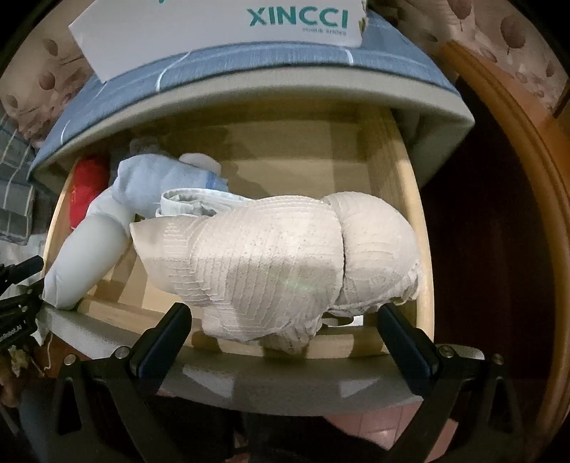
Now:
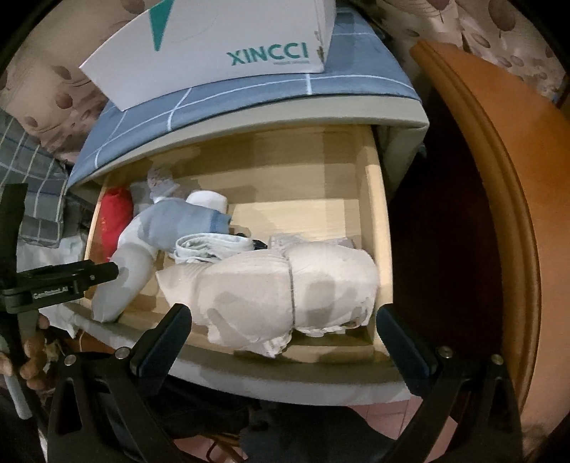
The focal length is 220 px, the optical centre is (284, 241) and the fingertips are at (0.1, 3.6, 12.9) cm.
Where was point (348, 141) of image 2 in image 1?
[359, 141]
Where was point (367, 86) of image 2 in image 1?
[413, 69]
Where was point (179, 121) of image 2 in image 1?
[172, 79]
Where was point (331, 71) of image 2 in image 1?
[368, 49]
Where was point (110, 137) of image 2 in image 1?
[85, 107]
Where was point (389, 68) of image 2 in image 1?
[427, 61]
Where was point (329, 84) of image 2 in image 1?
[371, 59]
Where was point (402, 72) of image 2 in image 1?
[440, 67]
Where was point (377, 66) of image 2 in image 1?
[416, 56]
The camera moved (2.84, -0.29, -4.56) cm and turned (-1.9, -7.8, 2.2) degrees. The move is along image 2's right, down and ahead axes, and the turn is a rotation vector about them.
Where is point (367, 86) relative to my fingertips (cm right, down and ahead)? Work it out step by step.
Match in image 1: (413, 69)
Lens distortion: too large to triangulate
Depth ≈ 12.0 cm
Right of the camera ≈ 6.0 cm
Down from the camera ≈ -11.1 cm
From the fingertips = (right, down, depth) − fingertips = (6.0, -11.1, 12.0) − (0.1, 3.6, 12.9) = (5.9, -14.7, -0.9) cm
Between the fingers? no
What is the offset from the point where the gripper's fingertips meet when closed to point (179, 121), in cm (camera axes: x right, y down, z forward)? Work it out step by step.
Match in image 1: (172, 79)
Lens distortion: too large to triangulate
Depth ≈ 14.7 cm
Right of the camera ≈ -8.7 cm
Down from the camera ≈ -9.9 cm
From the fingertips = (right, down, depth) − fingertips = (-8.7, -9.9, 14.7) − (0.1, 3.6, 12.9) = (-8.8, -13.5, 1.8) cm
Between the fingers? no
